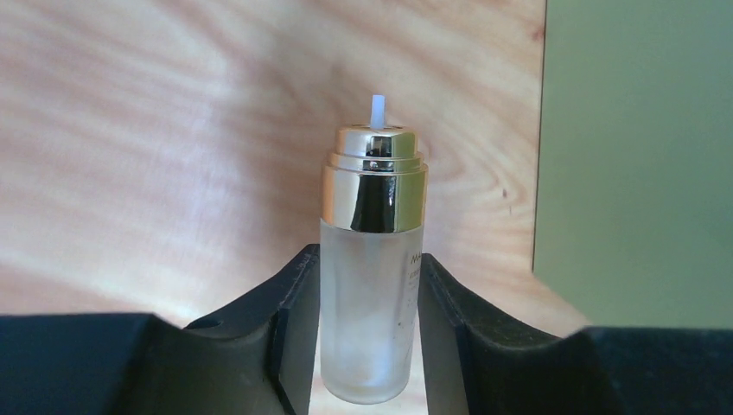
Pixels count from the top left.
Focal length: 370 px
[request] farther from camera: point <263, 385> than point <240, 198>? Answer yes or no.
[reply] No
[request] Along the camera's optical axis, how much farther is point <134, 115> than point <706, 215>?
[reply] Around 2.3 centimetres, I think.
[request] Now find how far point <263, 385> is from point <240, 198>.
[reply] The distance is about 9.9 centimetres.
